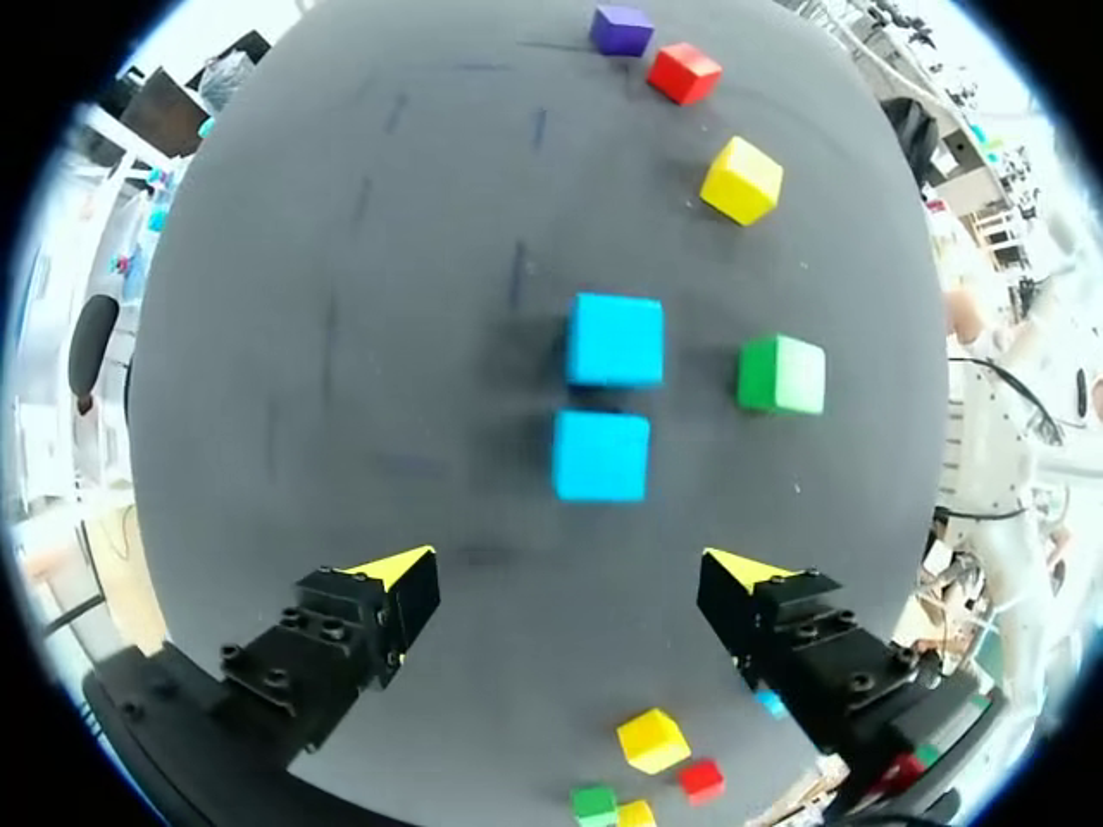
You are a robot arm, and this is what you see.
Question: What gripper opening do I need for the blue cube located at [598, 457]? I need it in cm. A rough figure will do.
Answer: About 3 centimetres.

